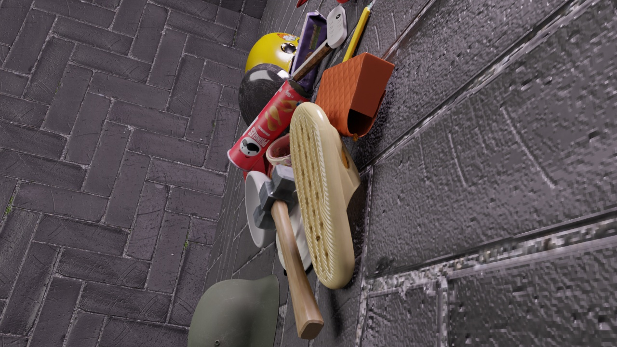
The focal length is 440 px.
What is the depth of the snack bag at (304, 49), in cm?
106.8
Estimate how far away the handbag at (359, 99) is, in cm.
65.5
